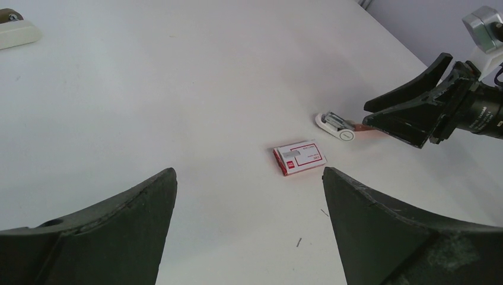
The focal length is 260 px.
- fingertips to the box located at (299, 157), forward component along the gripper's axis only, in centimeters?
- 12.4 cm
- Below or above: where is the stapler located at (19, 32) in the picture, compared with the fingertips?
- above
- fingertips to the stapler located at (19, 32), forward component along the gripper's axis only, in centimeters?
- 23.2 cm
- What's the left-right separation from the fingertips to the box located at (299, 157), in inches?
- right: 2.5 in
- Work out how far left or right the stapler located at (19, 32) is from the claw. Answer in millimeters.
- left: 292 mm
